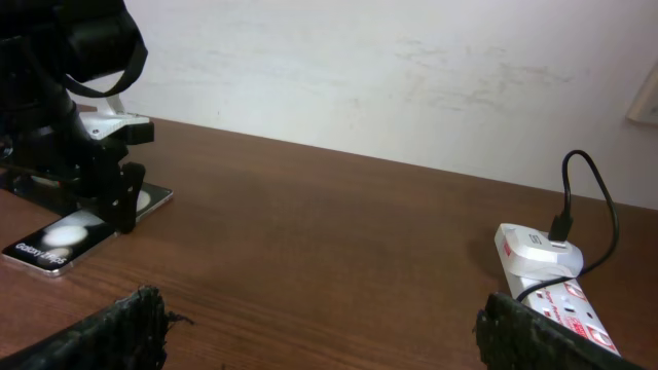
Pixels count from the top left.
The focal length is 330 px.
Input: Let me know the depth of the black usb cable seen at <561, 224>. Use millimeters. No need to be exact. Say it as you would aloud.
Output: three hundred thirty-five millimetres
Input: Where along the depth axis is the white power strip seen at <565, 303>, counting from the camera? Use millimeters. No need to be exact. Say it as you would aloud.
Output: three hundred five millimetres
